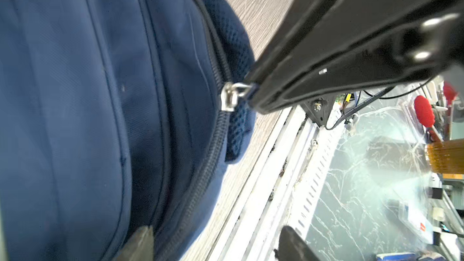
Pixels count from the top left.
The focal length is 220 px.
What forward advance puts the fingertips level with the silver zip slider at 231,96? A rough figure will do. ~3 cm
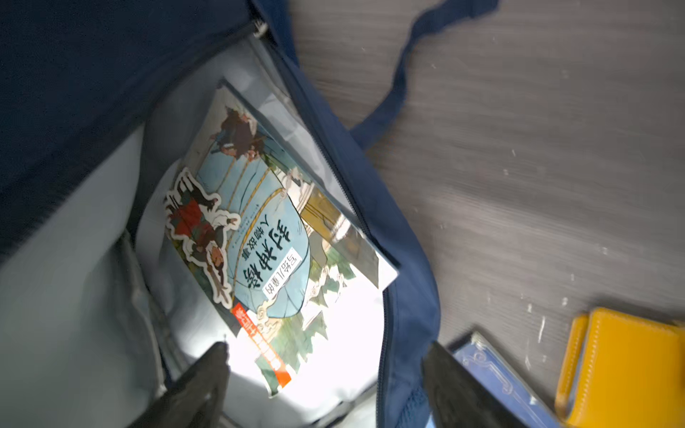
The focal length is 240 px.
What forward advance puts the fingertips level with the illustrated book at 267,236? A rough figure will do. ~11 cm
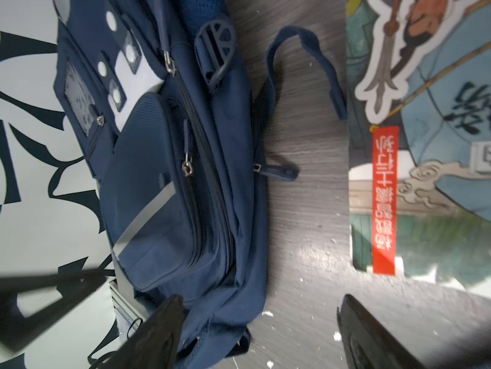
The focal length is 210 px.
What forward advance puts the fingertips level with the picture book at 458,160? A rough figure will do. ~3 cm
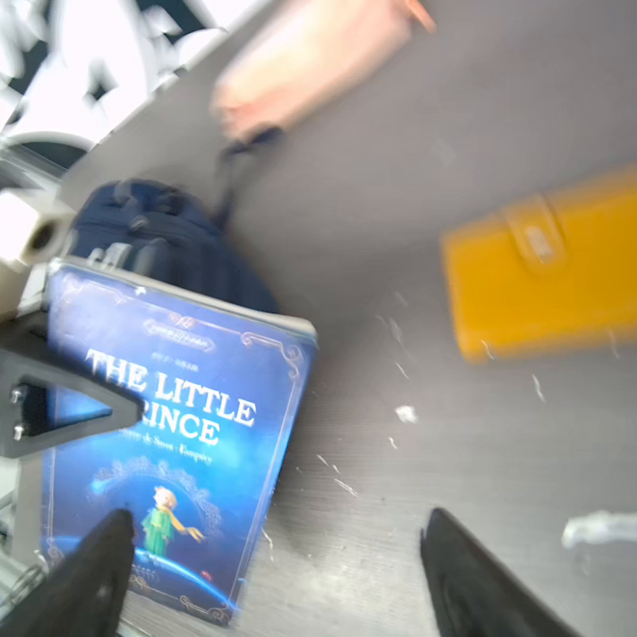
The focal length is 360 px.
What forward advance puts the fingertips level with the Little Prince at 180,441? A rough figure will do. ~9 cm
